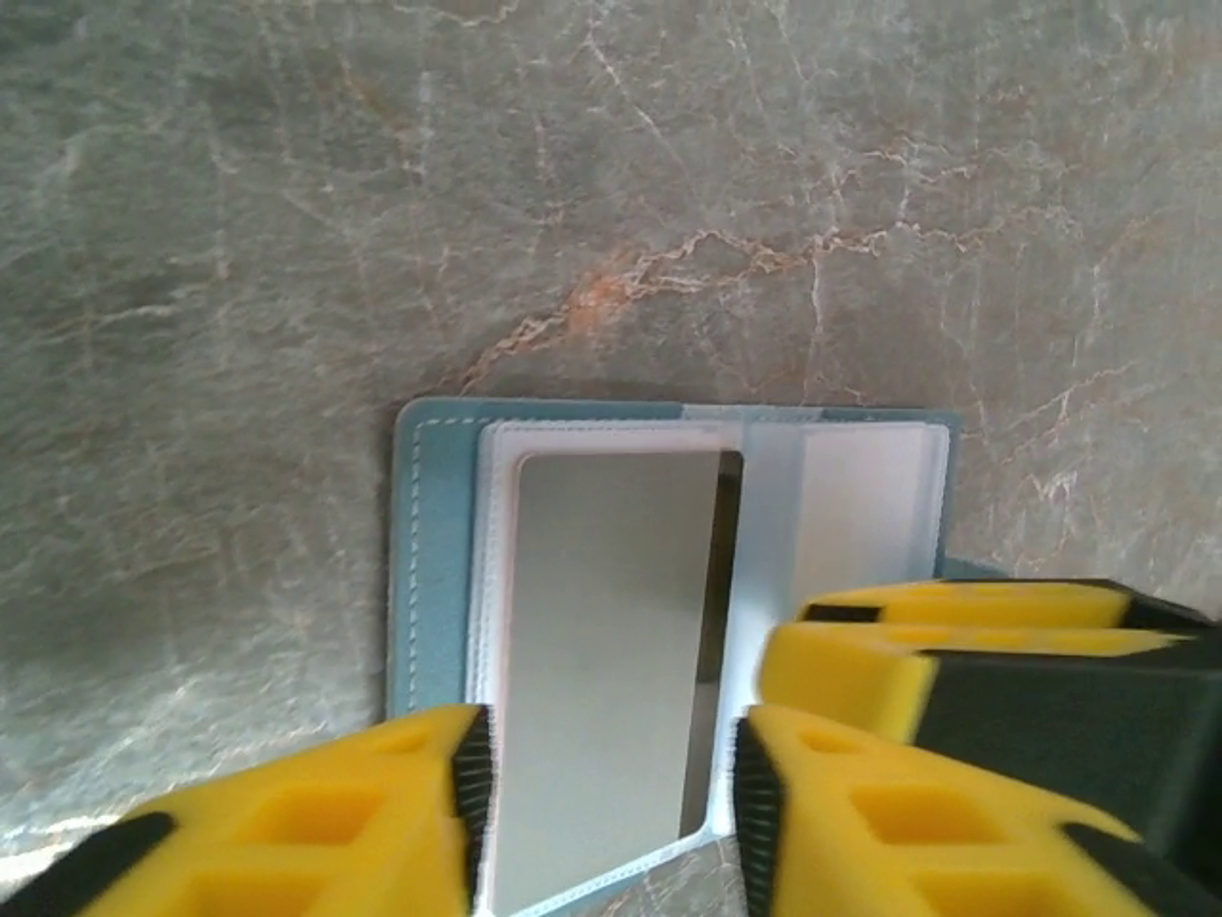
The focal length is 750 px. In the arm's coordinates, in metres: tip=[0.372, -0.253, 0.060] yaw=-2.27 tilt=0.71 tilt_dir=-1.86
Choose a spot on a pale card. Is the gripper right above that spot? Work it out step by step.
Pale card: pixel (602, 633)
Going straight down, the gripper lands at: (465, 637)
Error right in the image ≈ 0.026 m
Error up in the image ≈ -0.007 m
Image right, in the arm's axes = (cos(yaw), sin(yaw)) = (cos(-2.27), sin(-2.27)) = (-0.644, -0.765)
Image up, in the arm's axes = (-sin(yaw), cos(yaw)) = (0.765, -0.644)
Move = error right × image right + error up × image up = 0.026 × (-0.644, -0.765) + (-0.007) × (0.765, -0.644) = (-0.022, -0.015) m
Goal = tip + move = (0.372, -0.253) + (-0.022, -0.015) = (0.350, -0.268) m
Length of the move = √((-0.022)² + (-0.015)²) = 0.027 m
Lined up (within 0.02 m)? 0.027 ≥ 0.02, so no
